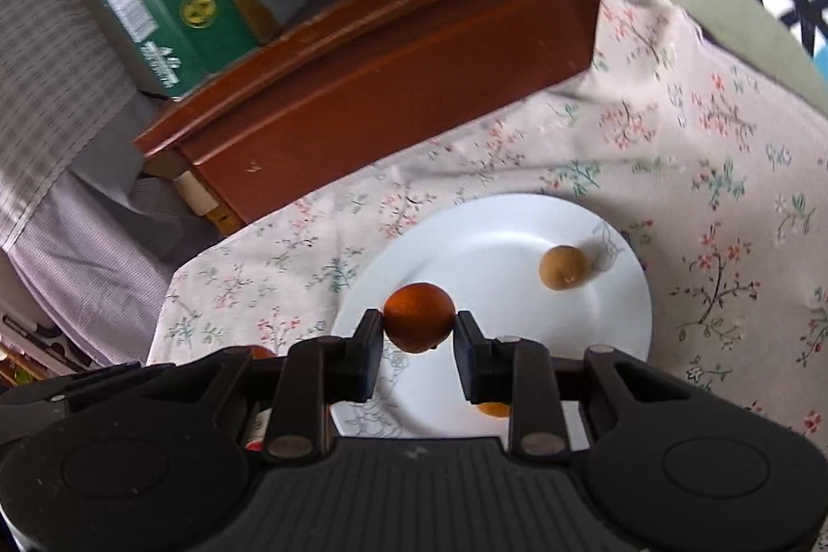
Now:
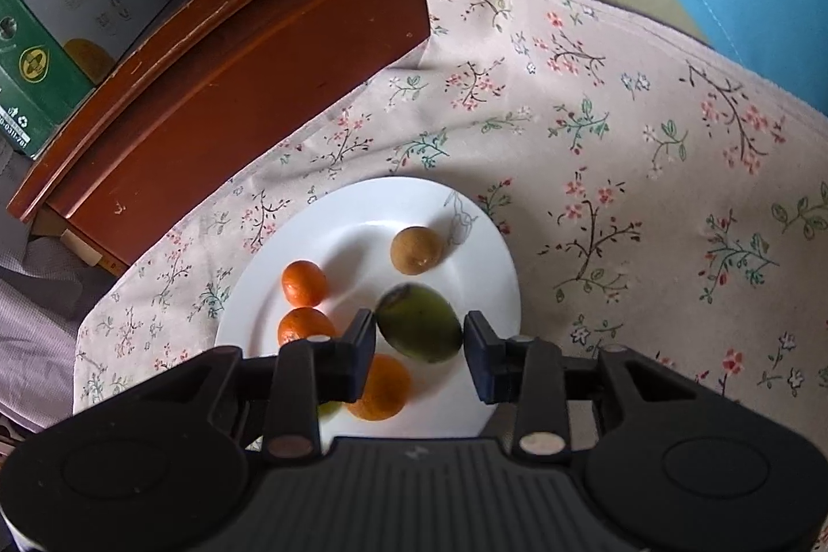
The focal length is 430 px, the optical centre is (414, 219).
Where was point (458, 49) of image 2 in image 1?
[615, 87]
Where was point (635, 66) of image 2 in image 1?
[781, 140]
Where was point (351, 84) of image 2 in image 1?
[508, 99]
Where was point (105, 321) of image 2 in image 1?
[208, 270]
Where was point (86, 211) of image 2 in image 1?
[218, 162]
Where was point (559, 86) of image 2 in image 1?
[706, 143]
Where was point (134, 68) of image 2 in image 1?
[305, 38]
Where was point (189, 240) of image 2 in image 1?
[319, 212]
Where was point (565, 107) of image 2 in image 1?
[709, 164]
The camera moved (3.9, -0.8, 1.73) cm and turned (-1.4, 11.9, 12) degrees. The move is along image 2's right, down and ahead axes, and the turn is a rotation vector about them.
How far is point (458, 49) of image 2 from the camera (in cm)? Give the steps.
Match in image 1: (615, 87)
Lens distortion: too large to triangulate
Estimated depth ≈ 34.5 cm
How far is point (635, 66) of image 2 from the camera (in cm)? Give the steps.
Match in image 1: (781, 140)
Lens distortion: too large to triangulate
Estimated depth ≈ 19.0 cm
